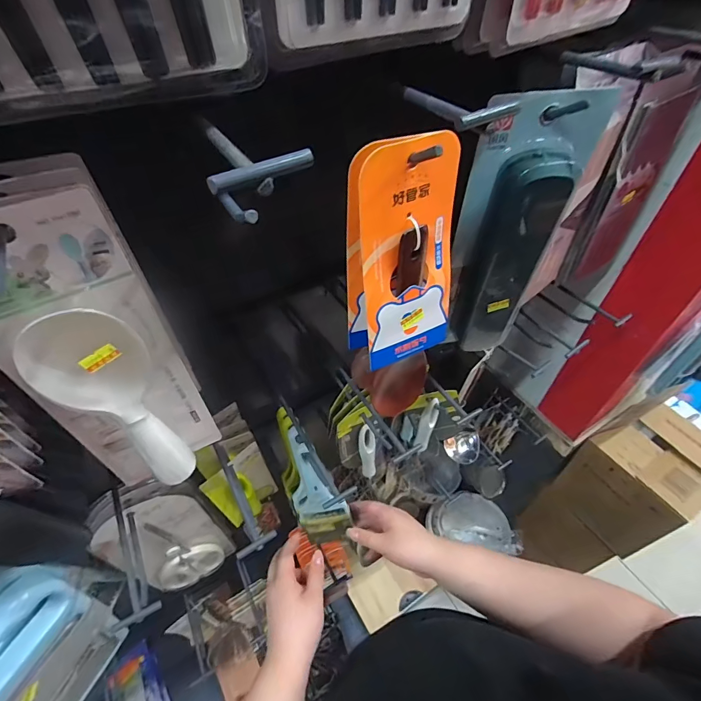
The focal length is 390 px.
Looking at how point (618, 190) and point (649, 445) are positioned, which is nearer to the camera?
point (618, 190)

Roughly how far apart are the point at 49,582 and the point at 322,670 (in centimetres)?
85.6

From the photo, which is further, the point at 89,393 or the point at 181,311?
the point at 181,311

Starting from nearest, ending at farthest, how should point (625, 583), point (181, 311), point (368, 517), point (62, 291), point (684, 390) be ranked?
point (62, 291) → point (181, 311) → point (368, 517) → point (684, 390) → point (625, 583)

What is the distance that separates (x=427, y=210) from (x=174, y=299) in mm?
382

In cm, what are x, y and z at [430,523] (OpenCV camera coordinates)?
(25.5, 55.5, 123.9)

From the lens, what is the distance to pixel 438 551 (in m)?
0.500

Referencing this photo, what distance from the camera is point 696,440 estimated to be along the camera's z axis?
2.671 ft

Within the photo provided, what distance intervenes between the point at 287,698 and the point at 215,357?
40.4cm

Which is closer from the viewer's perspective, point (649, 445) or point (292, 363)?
point (292, 363)

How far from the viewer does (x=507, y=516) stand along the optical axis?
47.20 inches

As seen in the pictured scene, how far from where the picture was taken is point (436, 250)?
295mm

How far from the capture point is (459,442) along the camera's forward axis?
2.354 ft

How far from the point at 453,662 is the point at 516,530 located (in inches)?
36.11

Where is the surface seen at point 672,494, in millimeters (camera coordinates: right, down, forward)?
(631, 283, 761)

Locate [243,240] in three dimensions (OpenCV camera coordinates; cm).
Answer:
(-15.3, -15.7, 55.0)

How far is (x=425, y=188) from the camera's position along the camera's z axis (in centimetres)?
25.6

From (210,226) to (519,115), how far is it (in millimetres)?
394

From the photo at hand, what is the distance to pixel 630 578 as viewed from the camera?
4.281 feet

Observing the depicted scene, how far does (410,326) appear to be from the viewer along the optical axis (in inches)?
12.64

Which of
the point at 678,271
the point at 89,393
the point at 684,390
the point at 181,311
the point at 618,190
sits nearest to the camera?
the point at 89,393

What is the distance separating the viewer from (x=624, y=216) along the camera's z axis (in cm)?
49.9

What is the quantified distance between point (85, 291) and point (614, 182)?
0.529 meters
